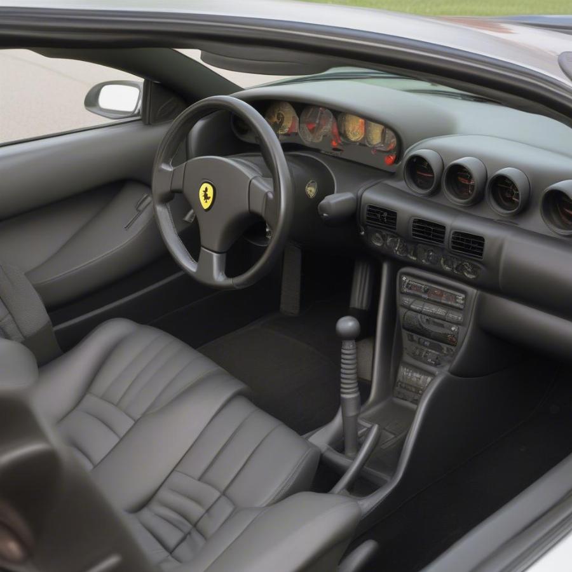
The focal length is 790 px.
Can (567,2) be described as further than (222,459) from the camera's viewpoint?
Yes

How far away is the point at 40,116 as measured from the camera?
109 inches

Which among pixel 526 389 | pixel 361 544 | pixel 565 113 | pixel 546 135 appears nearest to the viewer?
pixel 565 113

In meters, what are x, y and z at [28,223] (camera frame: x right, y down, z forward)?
(-0.83, -0.20, 2.54)

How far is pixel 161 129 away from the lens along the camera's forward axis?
274 cm

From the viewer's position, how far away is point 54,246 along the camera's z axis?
261 centimetres

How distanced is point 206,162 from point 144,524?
0.90 metres

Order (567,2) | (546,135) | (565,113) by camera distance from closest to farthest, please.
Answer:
(565,113) < (546,135) < (567,2)

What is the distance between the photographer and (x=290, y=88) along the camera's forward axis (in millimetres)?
2463

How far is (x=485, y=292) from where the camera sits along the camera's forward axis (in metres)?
2.16

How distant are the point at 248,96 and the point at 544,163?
99 cm

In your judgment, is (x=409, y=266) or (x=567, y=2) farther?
(x=567, y=2)

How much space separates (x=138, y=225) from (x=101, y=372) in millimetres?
792

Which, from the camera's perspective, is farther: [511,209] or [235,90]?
[235,90]

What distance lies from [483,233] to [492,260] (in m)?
0.07

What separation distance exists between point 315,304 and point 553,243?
1388 millimetres

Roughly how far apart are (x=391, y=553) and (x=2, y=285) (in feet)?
4.33

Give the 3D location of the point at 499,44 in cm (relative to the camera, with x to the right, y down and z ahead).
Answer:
(32, -37, 120)

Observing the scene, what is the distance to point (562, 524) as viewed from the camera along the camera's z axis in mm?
1146

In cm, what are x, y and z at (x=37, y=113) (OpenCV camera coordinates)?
(-88, -61, 280)

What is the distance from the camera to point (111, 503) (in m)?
0.91

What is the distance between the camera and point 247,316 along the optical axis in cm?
317

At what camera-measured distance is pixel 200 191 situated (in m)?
2.06
